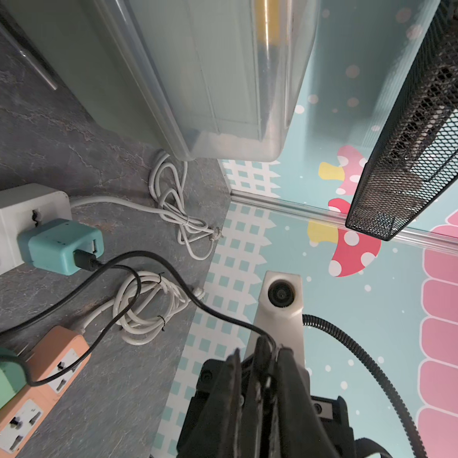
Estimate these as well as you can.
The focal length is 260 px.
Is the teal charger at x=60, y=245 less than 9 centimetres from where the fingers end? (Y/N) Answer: N
